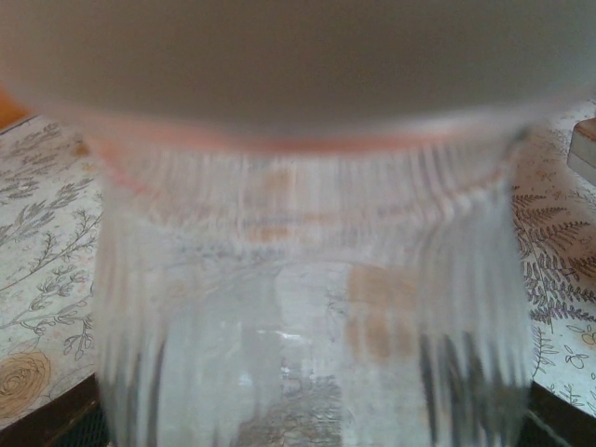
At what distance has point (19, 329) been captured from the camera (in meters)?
0.218

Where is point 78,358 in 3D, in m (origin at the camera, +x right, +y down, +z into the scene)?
(-0.124, 0.077, 0.202)

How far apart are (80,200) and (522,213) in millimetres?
367

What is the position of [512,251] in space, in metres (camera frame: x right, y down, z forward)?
(0.151, 0.021, 0.254)

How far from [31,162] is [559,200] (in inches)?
19.24

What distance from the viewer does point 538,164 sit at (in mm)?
335

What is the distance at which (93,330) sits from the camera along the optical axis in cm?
21.6

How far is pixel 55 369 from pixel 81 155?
0.801 feet

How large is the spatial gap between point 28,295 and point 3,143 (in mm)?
251

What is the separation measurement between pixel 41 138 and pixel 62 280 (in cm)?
23.9

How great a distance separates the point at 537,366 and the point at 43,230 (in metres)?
0.349

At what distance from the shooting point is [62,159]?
1.193 ft

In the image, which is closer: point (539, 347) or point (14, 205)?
point (539, 347)

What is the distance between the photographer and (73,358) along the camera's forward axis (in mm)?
202

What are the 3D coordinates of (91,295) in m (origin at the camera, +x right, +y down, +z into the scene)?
(-0.135, 0.047, 0.235)

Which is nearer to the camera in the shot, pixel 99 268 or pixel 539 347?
pixel 539 347

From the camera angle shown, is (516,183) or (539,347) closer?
(539,347)

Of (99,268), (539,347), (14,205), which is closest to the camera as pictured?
(539,347)

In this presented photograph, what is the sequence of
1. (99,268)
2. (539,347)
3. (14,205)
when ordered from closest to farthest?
(539,347)
(99,268)
(14,205)

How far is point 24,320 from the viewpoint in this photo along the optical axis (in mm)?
222

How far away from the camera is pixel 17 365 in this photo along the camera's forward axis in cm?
20.0

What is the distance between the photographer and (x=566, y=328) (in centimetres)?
20.9

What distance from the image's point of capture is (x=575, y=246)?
10.11 inches
